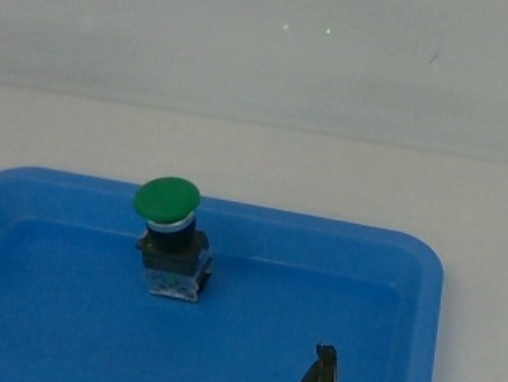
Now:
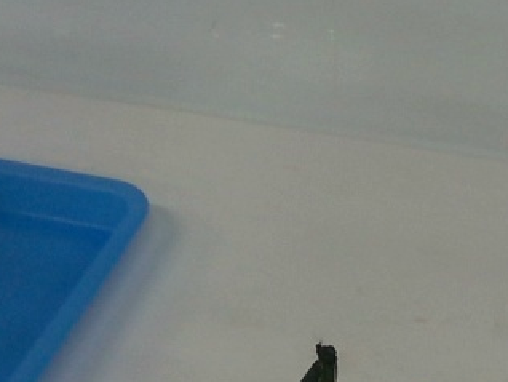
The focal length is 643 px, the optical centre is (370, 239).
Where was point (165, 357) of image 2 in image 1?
out of view
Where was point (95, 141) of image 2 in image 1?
[323, 182]
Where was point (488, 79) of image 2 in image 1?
out of view
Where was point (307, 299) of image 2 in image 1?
out of view
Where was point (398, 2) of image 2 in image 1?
out of view
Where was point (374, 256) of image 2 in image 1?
out of view
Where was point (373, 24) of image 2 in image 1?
out of view
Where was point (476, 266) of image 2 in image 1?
out of view
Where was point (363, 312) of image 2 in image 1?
out of view
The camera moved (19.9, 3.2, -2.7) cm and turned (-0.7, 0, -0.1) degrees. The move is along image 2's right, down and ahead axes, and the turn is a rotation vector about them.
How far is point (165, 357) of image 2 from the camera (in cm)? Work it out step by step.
Same point in image 1: out of view, so can't triangulate
Estimated depth ≈ 38.9 cm
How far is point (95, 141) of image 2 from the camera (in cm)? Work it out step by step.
Same point in image 1: (323, 182)
Lens distortion: small
Corrected for the turn = (323, 182) rotated by (0.7, 0, 0.1) degrees = (323, 174)
Parallax in x = 323 - 95 = 228 px
Pixels from centre = 323 - 370 = -47 px
Depth = (focal length * move right - pixels from centre * move ahead) / parallax = (643 * 19.9 - (-47) * (-2.7)) / 228 = (12795.7 - 126.9) / 228 = 12668.8 / 228 = 55.6 cm
